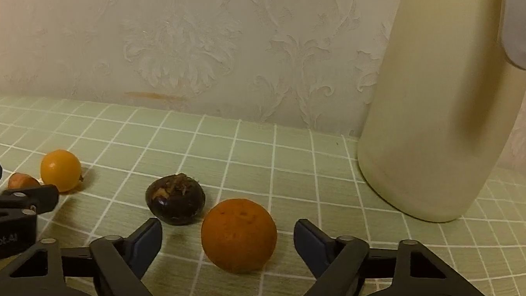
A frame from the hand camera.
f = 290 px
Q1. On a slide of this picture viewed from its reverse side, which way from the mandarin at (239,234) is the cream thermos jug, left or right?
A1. left

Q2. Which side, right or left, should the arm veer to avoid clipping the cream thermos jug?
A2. left

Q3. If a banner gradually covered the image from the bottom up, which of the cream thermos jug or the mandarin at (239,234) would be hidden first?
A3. the mandarin

